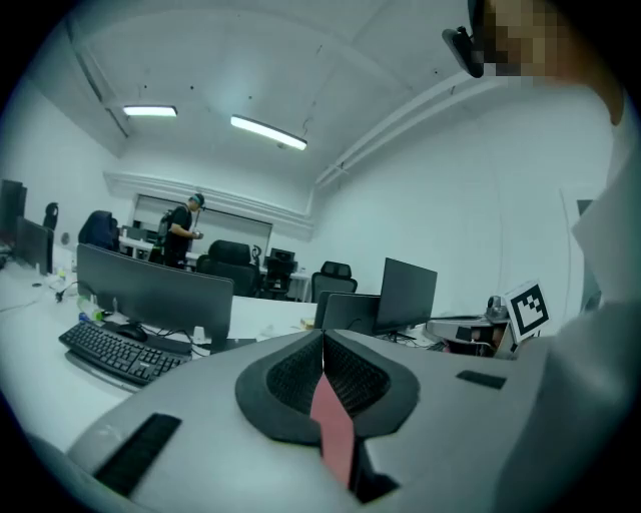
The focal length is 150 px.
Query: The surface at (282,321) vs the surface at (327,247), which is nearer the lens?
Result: The surface at (282,321).
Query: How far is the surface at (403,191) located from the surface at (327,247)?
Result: 178 cm.
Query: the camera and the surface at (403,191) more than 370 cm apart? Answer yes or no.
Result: No.
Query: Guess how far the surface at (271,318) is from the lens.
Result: 84 cm.
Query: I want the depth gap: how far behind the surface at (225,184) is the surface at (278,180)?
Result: 46 cm.
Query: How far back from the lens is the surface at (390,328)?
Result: 70 cm.
